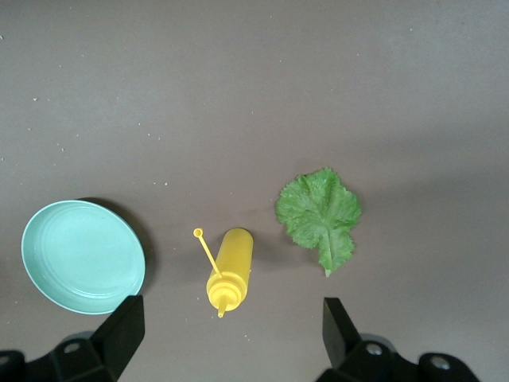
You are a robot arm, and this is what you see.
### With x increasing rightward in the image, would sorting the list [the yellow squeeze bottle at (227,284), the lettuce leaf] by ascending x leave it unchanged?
Yes.

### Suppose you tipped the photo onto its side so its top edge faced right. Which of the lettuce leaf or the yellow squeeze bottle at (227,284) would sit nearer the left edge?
The yellow squeeze bottle.

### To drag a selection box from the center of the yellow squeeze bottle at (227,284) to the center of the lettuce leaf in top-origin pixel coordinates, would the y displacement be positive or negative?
Negative.

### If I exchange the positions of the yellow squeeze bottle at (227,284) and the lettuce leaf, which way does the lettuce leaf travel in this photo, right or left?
Left.

